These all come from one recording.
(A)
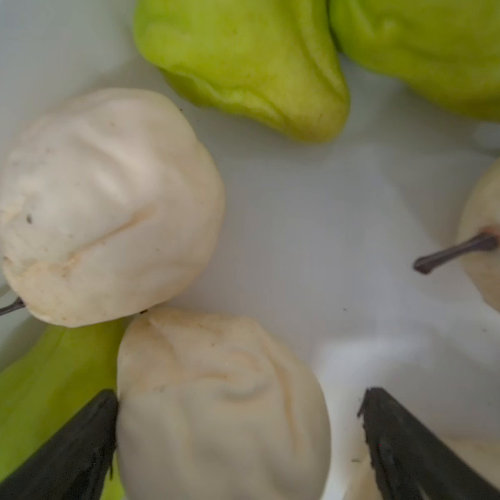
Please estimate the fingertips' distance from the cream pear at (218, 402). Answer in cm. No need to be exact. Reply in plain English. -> Looks like 2 centimeters.
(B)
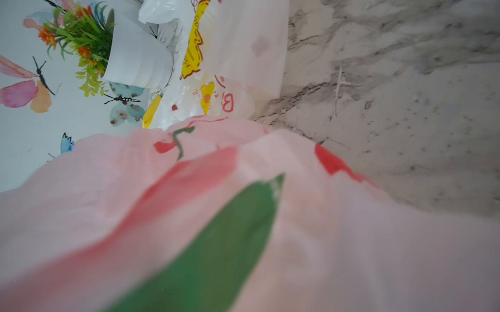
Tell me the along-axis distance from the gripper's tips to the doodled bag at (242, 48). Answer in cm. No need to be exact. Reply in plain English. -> I'd say 12 centimeters.
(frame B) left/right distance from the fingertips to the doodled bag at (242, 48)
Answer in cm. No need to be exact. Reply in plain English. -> Probably 1 centimeter to the left.
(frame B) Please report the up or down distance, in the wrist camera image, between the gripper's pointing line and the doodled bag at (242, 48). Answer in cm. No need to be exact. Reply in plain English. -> Moving 10 centimeters up aligns it.
